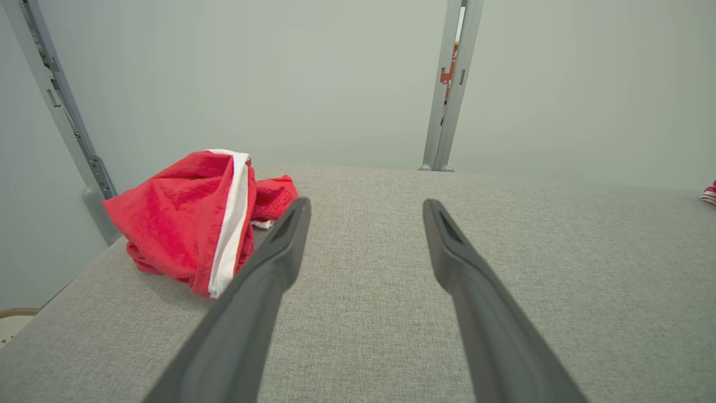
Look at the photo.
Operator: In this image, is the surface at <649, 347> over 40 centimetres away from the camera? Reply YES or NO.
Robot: NO
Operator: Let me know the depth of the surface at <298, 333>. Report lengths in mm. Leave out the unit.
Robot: 207
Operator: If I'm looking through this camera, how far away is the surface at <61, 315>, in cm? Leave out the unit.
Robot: 21.9
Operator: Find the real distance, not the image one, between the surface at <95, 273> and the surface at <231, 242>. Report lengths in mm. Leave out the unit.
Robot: 174
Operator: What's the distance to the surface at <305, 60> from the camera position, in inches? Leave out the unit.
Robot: 26.1
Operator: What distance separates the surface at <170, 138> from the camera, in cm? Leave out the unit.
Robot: 76.4
